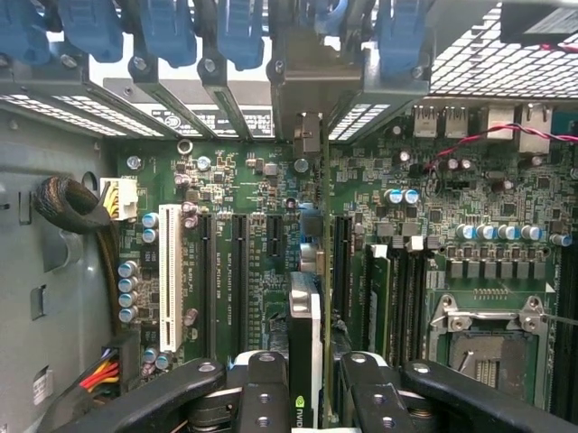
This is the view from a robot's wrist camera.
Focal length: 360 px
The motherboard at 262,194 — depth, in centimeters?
21.6

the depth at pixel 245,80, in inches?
4.2

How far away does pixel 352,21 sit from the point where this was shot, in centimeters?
9.8

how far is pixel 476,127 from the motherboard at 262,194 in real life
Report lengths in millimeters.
129

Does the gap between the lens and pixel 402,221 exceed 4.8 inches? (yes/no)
yes

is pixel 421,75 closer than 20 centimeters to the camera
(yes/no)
yes

